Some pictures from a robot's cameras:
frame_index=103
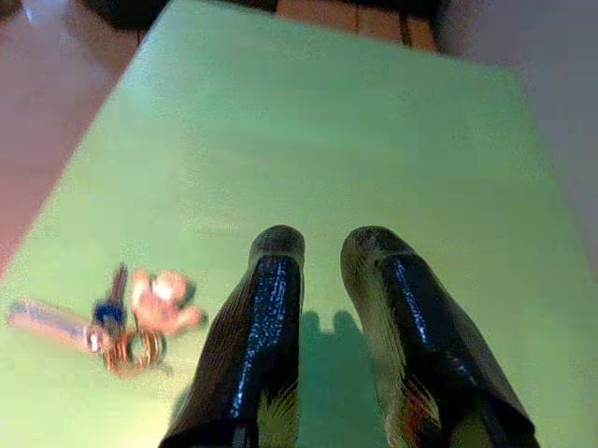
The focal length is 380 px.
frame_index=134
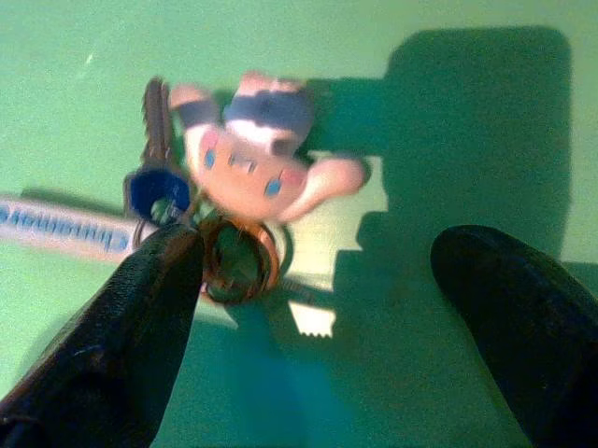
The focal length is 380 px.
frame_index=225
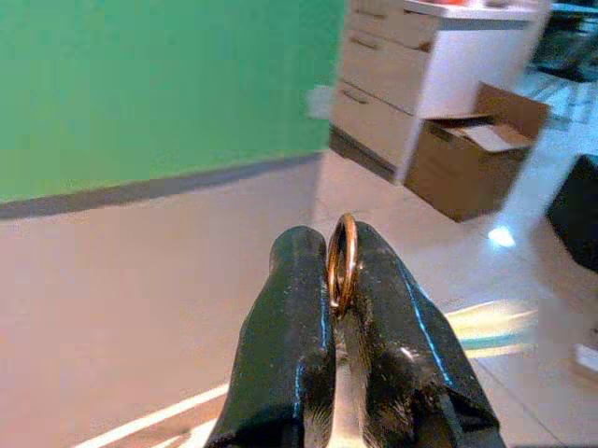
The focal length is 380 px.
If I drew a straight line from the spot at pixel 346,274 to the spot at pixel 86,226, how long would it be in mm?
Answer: 445
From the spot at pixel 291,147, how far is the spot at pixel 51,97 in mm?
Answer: 271
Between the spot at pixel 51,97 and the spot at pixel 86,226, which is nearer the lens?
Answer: spot at pixel 51,97
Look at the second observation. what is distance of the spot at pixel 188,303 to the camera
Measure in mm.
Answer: 85
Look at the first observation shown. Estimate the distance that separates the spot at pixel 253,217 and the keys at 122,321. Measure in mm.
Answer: 108
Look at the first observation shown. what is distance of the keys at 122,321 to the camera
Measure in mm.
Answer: 217
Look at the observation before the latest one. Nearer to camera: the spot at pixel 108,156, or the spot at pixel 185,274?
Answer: spot at pixel 185,274
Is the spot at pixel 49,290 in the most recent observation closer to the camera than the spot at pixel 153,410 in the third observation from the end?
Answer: No.
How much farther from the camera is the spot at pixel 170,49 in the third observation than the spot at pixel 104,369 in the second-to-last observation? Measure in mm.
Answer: 317
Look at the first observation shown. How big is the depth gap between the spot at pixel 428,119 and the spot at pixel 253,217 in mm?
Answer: 109
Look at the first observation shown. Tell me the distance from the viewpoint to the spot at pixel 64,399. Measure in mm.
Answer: 192
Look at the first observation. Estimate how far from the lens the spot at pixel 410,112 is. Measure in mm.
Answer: 386
